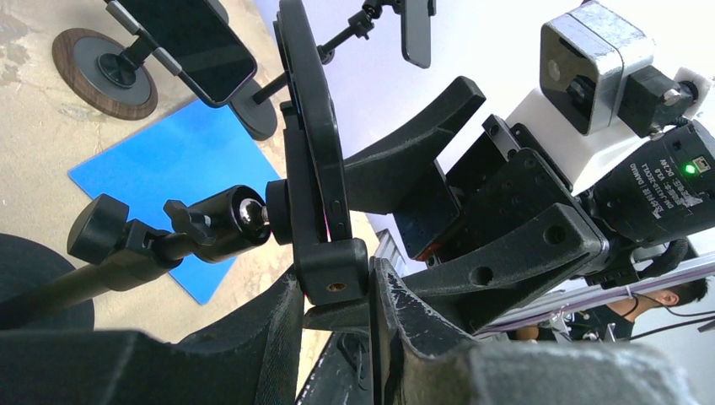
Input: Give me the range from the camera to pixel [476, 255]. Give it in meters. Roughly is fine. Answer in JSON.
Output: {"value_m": 0.16}
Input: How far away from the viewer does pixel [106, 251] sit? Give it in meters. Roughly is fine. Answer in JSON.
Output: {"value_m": 0.16}
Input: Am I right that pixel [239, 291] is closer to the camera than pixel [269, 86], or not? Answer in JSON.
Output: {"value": true}
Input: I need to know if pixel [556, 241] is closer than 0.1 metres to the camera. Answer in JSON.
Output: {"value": false}
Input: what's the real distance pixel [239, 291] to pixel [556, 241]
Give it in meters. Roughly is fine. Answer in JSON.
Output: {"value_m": 0.34}
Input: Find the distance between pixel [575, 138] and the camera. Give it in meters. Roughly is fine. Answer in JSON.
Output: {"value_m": 0.17}
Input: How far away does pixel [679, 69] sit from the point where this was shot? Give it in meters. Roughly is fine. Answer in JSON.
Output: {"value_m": 0.13}
